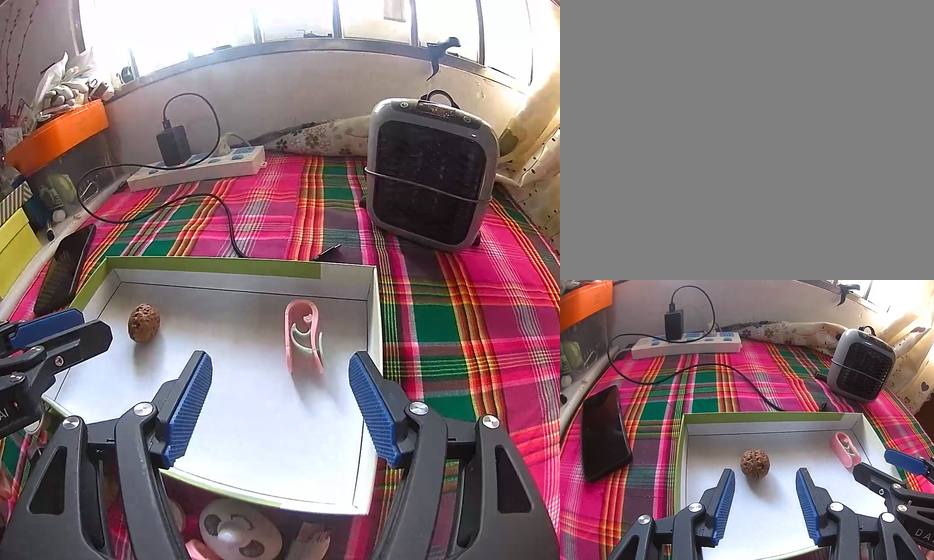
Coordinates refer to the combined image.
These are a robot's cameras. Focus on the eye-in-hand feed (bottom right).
The brown walnut near [755, 464] is roughly 2.9 centimetres across.
From where the picture was taken, the power strip near [687, 346] is about 32.2 centimetres away.
